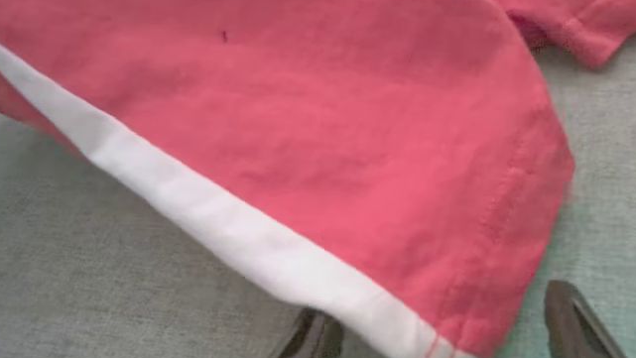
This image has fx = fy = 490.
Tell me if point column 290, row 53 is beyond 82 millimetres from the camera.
Yes
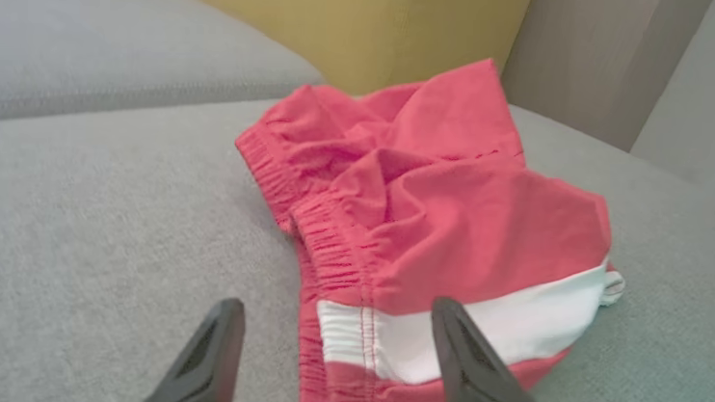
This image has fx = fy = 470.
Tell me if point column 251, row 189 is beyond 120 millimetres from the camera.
Yes
